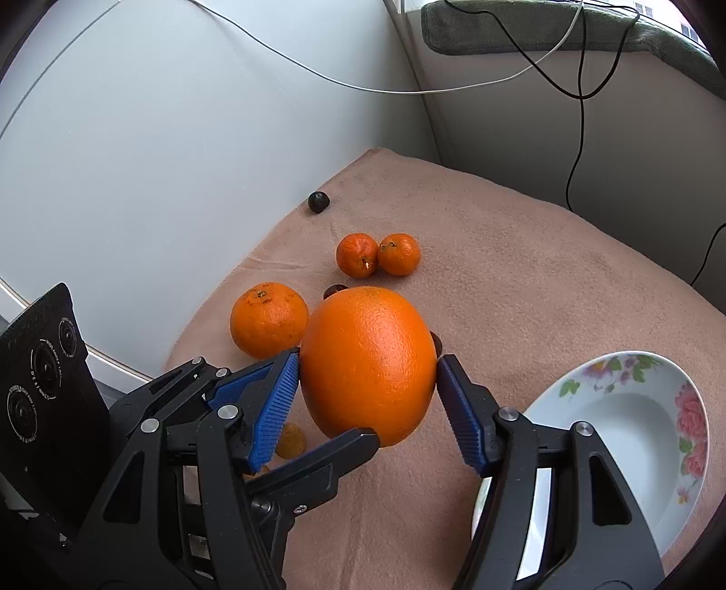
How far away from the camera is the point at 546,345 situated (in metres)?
0.166

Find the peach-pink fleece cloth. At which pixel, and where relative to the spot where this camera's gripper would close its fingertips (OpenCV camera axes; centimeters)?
(522,254), offset (13.2, -6.3, 7.9)

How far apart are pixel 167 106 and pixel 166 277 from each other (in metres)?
0.198

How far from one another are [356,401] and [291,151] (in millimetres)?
314

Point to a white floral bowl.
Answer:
(635, 408)

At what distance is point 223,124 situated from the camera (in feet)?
0.783

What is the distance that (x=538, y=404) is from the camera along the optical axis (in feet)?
0.410

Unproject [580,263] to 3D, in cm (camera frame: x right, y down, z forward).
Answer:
(18.0, -2.0, 18.2)

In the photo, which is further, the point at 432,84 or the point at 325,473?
the point at 432,84

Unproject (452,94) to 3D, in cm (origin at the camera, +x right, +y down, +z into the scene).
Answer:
(13.6, -29.7, 34.1)

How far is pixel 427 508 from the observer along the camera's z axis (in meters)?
0.137

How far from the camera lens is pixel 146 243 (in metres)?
0.240

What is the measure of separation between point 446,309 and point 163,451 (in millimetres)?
205

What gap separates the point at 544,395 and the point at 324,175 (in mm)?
356

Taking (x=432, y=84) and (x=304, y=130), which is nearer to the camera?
(x=304, y=130)

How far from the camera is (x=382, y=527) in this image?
5.42 inches

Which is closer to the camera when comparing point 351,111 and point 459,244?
point 459,244

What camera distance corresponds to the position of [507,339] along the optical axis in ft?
0.597

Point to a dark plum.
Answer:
[319,202]

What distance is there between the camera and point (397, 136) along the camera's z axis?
40.7 centimetres
